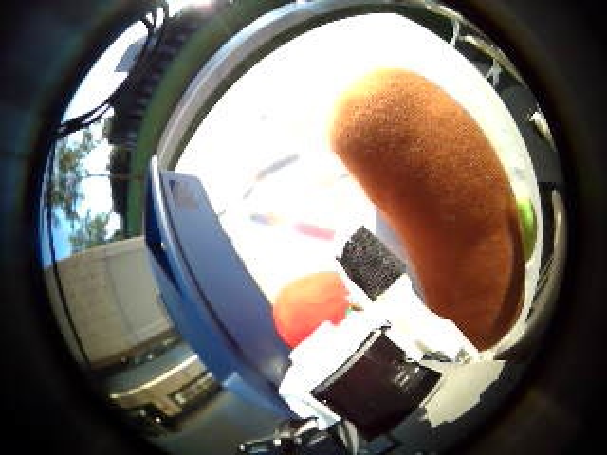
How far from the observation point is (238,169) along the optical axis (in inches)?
7.17

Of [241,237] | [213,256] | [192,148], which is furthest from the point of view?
[192,148]

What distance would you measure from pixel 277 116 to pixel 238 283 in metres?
0.21

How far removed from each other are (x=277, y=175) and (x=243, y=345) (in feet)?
0.60

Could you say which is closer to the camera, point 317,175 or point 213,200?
point 317,175

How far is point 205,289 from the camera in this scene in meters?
0.12

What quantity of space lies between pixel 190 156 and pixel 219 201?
0.17 meters

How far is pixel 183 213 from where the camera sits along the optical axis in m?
0.15

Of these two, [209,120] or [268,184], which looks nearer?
[268,184]

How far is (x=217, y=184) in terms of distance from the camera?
0.21 m

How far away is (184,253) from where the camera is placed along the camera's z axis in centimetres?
12.8

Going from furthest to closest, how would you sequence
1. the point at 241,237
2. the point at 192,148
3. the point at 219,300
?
the point at 192,148
the point at 241,237
the point at 219,300

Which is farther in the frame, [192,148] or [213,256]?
[192,148]

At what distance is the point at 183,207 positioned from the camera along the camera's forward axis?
15.9 cm

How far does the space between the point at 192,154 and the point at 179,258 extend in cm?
26.2

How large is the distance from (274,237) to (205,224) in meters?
0.10

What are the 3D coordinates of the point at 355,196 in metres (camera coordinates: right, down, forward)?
(0.047, -0.024, 0.121)

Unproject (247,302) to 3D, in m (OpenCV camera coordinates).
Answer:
(-0.065, 0.093, 0.151)

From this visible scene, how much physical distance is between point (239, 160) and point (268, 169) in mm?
56

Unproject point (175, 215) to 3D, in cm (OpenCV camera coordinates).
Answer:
(-15.7, -1.1, 14.1)

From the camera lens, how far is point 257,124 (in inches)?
6.28

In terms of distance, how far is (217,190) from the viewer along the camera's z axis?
210mm

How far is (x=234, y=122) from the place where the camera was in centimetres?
17.8
